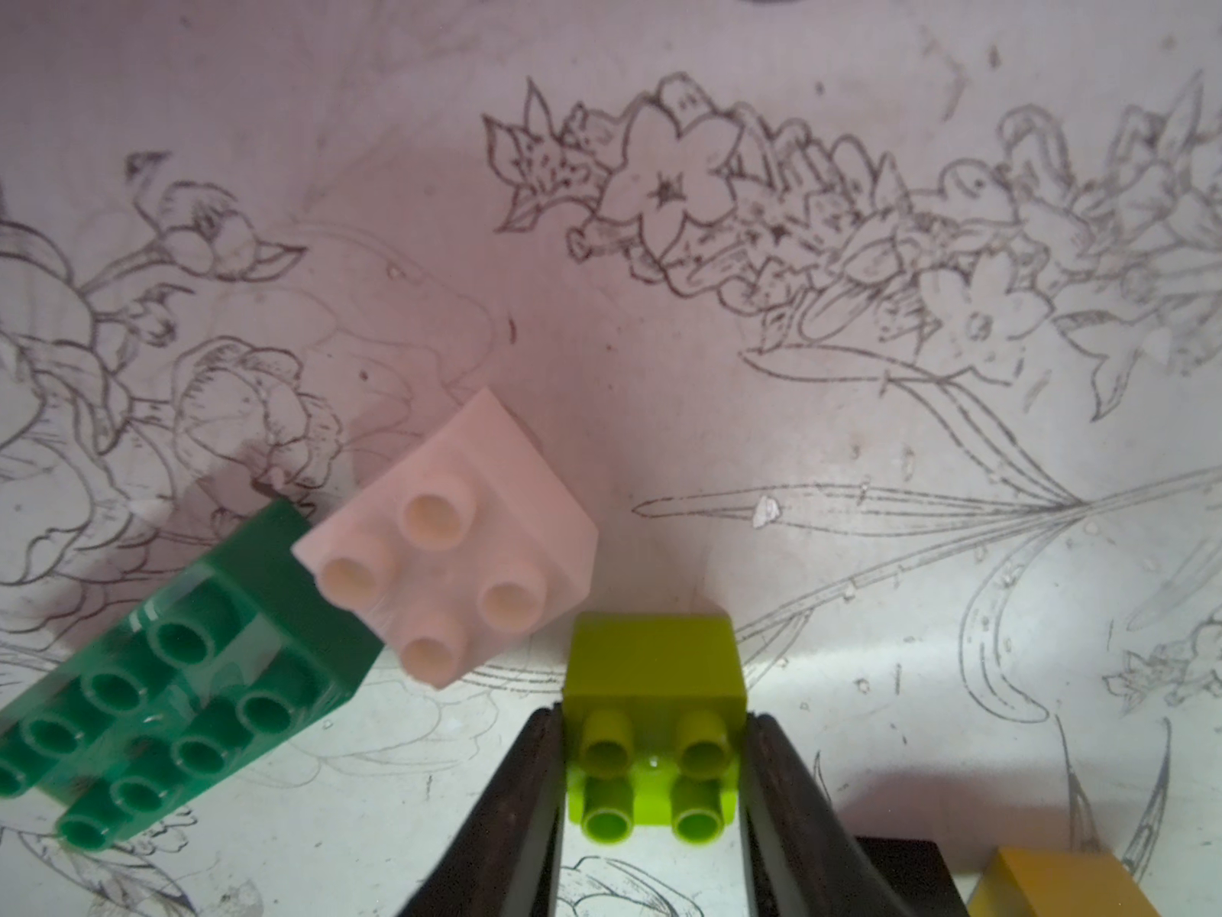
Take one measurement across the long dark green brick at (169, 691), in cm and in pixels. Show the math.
Actual span ≈ 2.9 cm
Opposite edges: (118, 623), (231, 774)
Span in the image = √((231 − 118)² + (774 − 623)²) = 189 px
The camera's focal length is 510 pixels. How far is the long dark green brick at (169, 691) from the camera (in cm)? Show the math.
Depth = focal length × actual span / span in the image = 510 × 2.9 / 189 = 7.8 cm
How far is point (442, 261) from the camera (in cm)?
8.0
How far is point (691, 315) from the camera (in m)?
0.083
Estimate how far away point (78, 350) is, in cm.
8.4
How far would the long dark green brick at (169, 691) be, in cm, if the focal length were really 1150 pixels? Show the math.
Depth = focal length × actual span / span in the image = 1150 × 2.9 / 189 = 17.6 cm
